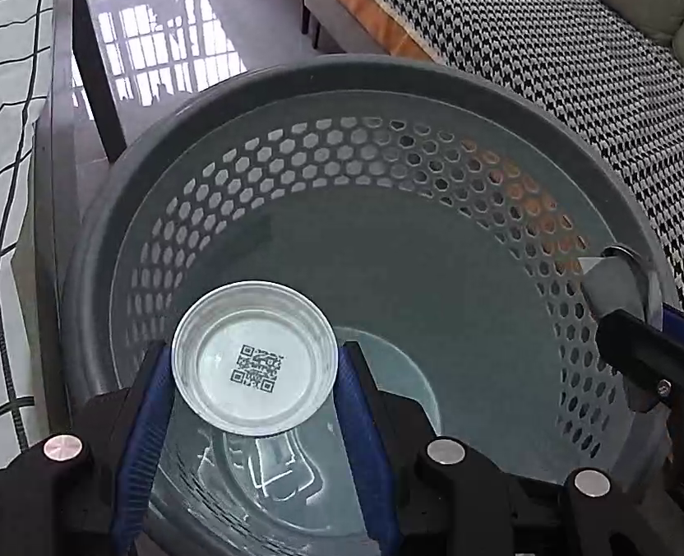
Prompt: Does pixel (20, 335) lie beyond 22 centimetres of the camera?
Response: no

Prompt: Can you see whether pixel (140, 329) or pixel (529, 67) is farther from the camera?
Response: pixel (529, 67)

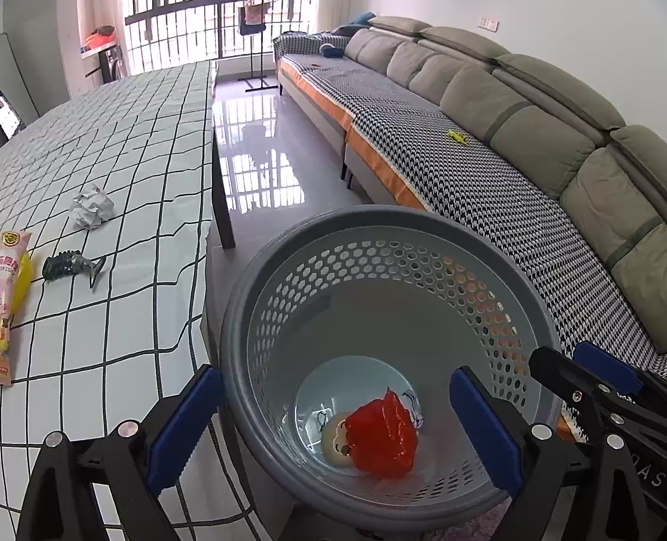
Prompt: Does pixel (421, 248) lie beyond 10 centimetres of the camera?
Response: yes

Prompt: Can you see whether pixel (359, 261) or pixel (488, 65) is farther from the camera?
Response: pixel (488, 65)

